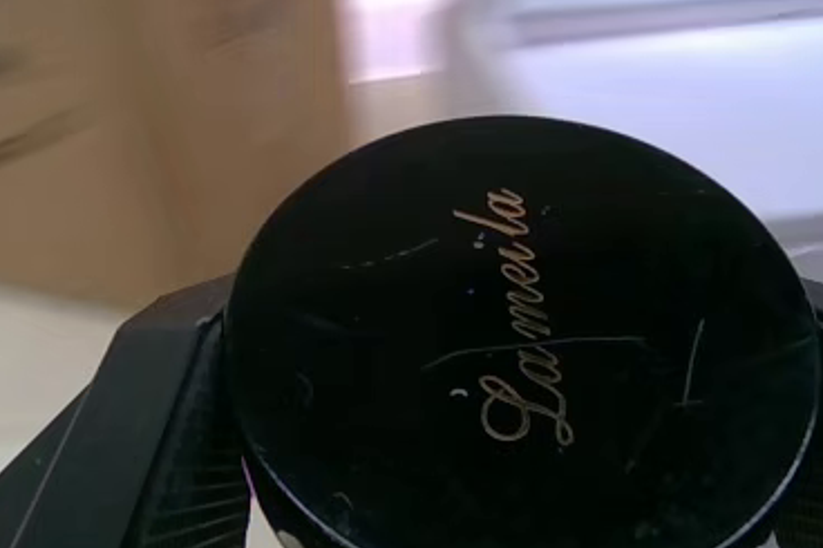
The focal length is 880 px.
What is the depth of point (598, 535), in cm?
6.2
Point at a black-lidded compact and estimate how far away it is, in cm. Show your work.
Location: (522, 350)
Opposite edges: (231, 392), (817, 392)
Span in pixels = 817 - 231 = 586 px
Actual span: about 4.7 cm
Depth = focal length * actual span / span in pixels = 880 * 4.7 / 586 = 7.1 cm
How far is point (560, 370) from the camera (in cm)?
7.1
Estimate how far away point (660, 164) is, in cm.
8.6
